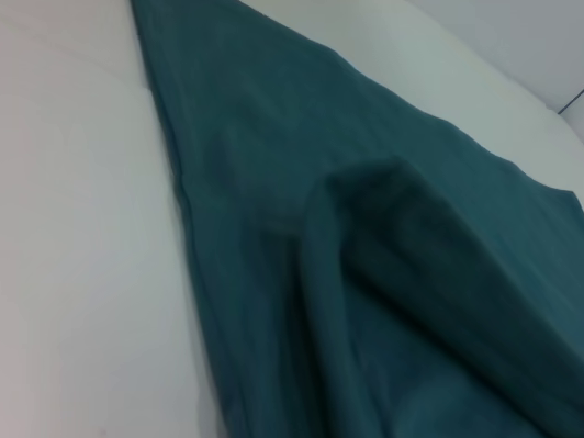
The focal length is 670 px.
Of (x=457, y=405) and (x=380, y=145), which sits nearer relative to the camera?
(x=457, y=405)

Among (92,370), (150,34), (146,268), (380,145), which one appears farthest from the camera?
(380,145)

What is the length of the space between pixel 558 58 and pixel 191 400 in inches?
39.35

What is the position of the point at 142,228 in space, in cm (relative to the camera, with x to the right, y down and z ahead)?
(-5.5, 0.4, 24.7)

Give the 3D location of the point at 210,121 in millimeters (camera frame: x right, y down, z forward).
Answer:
(-40, -48, 332)

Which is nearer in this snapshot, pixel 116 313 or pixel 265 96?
pixel 116 313

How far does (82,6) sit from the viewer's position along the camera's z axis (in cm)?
33.6

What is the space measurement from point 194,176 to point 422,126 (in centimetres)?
31.4

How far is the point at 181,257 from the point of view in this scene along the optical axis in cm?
25.1

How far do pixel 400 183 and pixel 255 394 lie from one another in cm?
12.7

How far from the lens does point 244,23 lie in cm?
45.0

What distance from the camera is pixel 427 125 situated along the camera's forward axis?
56.8 cm

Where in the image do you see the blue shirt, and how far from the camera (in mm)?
(408, 299), 319 mm

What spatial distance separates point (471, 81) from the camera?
0.830 m

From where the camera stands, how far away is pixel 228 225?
279mm

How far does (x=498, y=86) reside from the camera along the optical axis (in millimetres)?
934

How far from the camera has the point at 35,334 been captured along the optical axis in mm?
187

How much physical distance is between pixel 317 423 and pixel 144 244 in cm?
8.9
